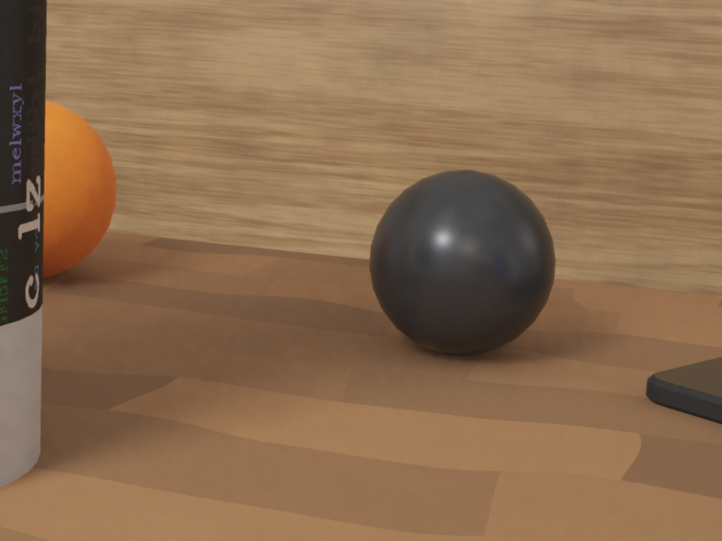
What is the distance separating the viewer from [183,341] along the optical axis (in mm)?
443

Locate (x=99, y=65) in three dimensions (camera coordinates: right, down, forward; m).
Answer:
(-0.166, -0.130, 0.787)

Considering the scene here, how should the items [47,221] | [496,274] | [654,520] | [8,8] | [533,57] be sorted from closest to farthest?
1. [8,8]
2. [654,520]
3. [496,274]
4. [47,221]
5. [533,57]

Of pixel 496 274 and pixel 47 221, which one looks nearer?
pixel 496 274

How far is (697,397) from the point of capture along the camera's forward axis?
38.9cm

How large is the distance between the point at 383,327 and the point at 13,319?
0.691 ft

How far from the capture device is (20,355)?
0.298 meters

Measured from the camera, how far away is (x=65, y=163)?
49.5 centimetres

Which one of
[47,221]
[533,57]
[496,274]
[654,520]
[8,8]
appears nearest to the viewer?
[8,8]

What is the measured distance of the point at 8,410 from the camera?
0.296 m

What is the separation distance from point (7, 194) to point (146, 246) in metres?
0.340

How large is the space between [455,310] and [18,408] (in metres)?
0.165

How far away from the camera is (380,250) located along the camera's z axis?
43.1cm

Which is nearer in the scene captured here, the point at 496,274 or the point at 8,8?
the point at 8,8

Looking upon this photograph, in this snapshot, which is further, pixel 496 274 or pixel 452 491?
pixel 496 274

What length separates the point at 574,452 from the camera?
34.9cm

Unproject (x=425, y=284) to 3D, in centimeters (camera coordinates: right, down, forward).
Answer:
(2.2, 0.5, 41.7)

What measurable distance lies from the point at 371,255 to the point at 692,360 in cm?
12.8

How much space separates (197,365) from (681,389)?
0.518 feet

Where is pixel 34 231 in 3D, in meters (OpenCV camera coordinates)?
(-0.079, -0.009, 0.299)

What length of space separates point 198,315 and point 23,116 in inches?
8.01

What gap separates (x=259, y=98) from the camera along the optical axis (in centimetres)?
76.5

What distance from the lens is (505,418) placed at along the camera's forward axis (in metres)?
0.376
